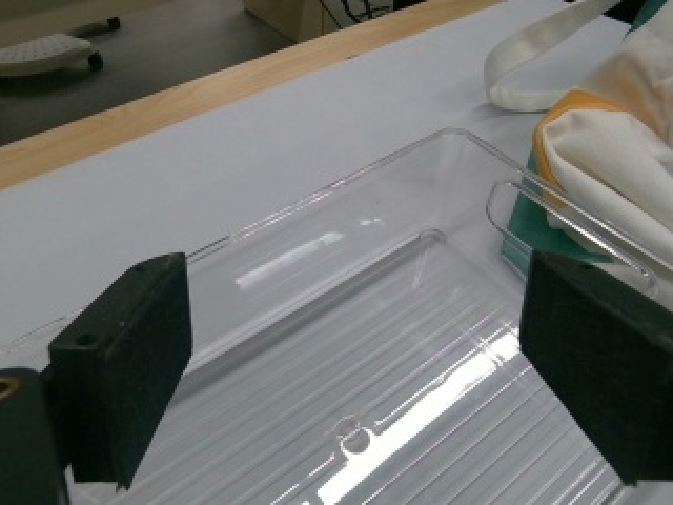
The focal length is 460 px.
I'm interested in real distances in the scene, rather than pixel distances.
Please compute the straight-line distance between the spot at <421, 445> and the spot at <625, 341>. 156 mm
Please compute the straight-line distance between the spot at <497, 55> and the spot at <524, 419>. 265 mm
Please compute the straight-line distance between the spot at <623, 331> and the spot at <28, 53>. 1942 mm
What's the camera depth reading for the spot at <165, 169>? 341 mm
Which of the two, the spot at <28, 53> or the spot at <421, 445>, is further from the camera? the spot at <28, 53>
